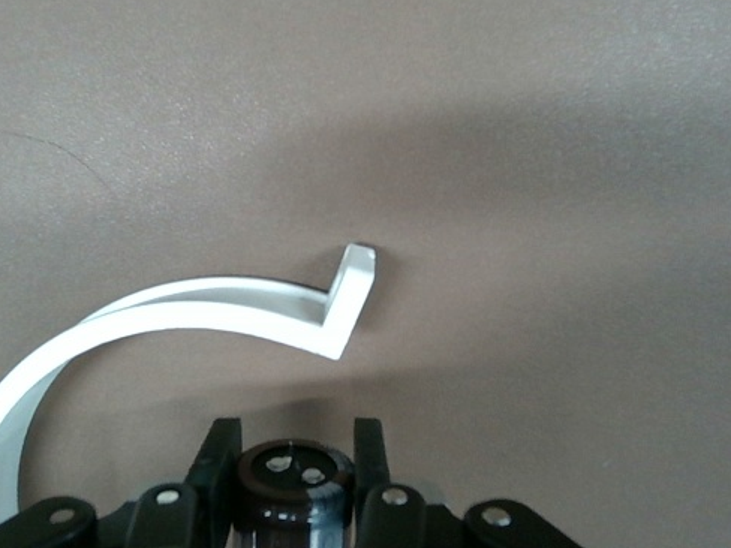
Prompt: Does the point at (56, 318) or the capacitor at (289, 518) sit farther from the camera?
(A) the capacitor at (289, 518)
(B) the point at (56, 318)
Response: B

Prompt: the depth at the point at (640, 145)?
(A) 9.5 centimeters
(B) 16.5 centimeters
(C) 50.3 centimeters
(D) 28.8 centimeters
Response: B

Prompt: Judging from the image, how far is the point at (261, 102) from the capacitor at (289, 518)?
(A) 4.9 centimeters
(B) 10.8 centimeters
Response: B

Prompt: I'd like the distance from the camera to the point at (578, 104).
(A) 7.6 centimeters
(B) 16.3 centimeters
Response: B

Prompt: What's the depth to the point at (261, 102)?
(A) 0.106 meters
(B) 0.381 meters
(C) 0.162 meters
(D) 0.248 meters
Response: C

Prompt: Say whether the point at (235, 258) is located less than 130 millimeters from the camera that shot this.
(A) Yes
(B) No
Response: B

